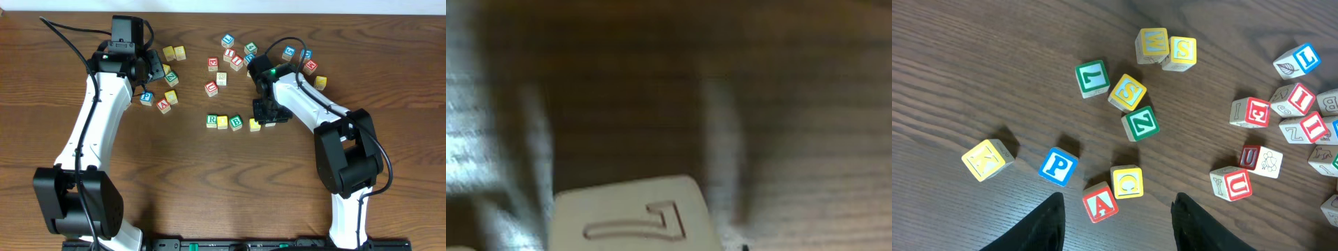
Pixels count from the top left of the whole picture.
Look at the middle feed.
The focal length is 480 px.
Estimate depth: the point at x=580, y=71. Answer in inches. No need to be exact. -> 3 inches
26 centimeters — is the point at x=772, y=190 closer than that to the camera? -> Yep
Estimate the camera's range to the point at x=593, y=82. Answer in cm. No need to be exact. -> 9 centimeters
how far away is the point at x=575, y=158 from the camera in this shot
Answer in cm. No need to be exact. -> 9 centimeters
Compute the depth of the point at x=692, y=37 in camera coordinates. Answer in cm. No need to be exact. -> 9 centimeters
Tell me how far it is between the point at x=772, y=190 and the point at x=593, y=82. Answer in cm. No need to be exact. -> 5 centimeters
